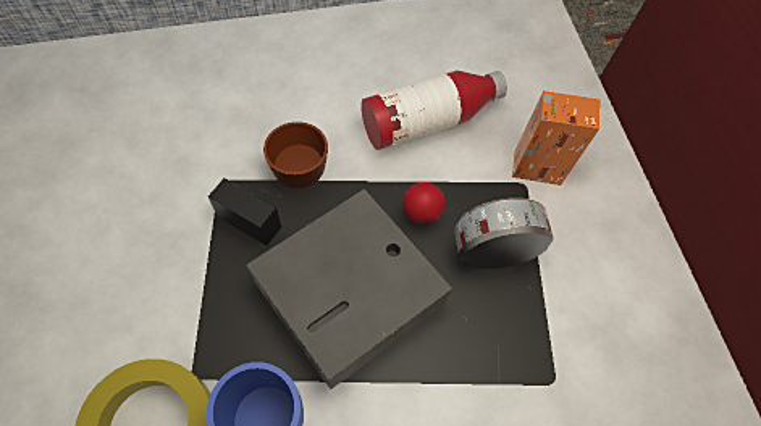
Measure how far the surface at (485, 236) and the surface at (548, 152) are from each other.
13.3 centimetres
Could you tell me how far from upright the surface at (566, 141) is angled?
0 deg
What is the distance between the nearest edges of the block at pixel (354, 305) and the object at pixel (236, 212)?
2.6 centimetres
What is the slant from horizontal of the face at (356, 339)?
0 deg
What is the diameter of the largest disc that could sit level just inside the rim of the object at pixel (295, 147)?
6.1 centimetres
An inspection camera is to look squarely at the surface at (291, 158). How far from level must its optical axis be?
90 deg
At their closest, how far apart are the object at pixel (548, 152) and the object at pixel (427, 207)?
9.0 centimetres
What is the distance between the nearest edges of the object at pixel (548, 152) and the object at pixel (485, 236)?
6.9 centimetres
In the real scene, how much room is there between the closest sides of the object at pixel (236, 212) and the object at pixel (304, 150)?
3.9 centimetres
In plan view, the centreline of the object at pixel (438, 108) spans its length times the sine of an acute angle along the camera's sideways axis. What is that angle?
63 deg
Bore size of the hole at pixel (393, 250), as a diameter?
1.4 centimetres
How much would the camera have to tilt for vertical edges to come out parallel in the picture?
61 deg
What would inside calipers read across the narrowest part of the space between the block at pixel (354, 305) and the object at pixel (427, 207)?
2.5 centimetres
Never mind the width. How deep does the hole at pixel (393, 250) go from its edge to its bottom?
1.7 centimetres
